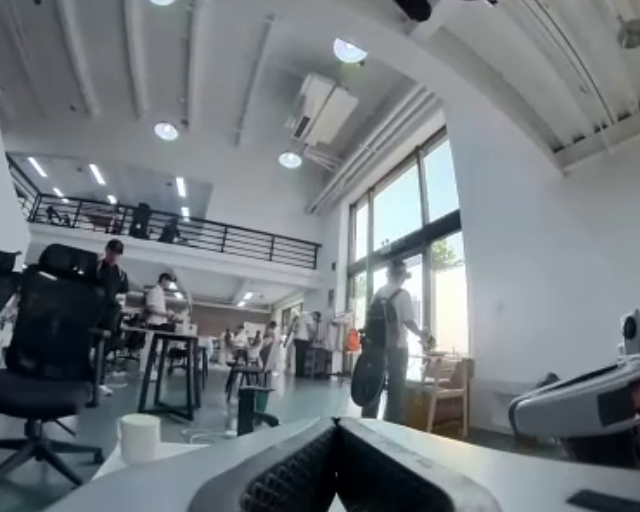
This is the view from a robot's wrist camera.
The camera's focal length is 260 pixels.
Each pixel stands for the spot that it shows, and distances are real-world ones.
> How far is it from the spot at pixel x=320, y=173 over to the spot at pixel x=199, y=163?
My estimate is 12.6 feet.
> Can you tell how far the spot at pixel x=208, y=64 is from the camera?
17.8 feet or so.
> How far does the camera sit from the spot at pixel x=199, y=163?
24.2 feet from the camera.
